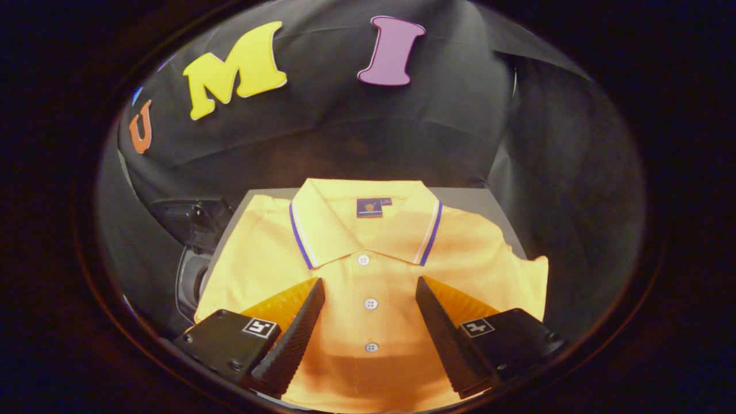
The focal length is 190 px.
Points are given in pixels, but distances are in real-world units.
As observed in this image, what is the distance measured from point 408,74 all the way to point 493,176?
0.43 meters

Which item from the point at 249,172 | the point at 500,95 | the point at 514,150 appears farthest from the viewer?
the point at 249,172

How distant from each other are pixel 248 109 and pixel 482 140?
69.5cm

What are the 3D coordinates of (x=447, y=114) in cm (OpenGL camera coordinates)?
(20.8, 30.4, -42.2)

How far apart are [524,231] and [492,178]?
221 millimetres

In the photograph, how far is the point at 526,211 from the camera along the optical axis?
398 millimetres

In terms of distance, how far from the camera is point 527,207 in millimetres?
391

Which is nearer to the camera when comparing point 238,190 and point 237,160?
point 237,160

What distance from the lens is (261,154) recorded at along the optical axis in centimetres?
50.8

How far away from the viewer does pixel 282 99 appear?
374 millimetres

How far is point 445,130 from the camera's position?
1.519 ft

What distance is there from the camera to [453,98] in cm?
37.9

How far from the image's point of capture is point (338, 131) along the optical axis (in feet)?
1.66

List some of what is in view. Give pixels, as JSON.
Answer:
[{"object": "grey desk", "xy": [478, 201]}]

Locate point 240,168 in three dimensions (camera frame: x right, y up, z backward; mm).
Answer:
(-481, 166, -526)

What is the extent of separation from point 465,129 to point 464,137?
0.03 meters

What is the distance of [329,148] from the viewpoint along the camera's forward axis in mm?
552

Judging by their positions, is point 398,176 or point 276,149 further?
point 398,176
